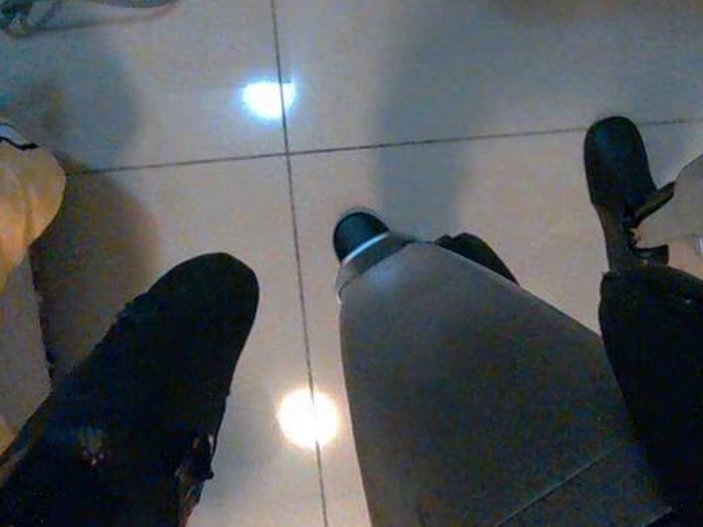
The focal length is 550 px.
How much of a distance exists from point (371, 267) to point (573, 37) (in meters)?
0.40

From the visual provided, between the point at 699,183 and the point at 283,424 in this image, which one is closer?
the point at 699,183

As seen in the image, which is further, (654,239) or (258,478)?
(258,478)

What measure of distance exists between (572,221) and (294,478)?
0.43m

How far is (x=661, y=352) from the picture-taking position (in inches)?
3.16

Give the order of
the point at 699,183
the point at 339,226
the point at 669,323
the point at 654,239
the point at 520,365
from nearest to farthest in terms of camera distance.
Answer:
the point at 669,323
the point at 520,365
the point at 699,183
the point at 654,239
the point at 339,226

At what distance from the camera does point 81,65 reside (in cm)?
57.9

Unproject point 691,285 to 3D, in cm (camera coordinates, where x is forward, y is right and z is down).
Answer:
(8.0, 5.1, 0.3)

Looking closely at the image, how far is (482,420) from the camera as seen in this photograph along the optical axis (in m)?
0.11

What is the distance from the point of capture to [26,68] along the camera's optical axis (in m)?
0.58

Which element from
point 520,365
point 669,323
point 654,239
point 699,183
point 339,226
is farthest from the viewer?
point 339,226

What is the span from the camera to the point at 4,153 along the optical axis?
392mm

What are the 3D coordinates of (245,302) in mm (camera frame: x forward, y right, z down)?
(100, -19, 7)

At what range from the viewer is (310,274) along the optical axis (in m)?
0.62

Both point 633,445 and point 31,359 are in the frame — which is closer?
point 633,445

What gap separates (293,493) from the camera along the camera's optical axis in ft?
2.15

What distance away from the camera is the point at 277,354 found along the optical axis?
0.63 metres

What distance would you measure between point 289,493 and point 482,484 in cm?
60.6

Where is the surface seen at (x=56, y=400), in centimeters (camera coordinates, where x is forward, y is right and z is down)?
(6.5, -3.4, 1.6)

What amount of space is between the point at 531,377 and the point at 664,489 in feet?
0.13

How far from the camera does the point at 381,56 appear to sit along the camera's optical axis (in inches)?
22.81

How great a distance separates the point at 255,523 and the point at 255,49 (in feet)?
1.74

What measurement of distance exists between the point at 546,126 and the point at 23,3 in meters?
0.56
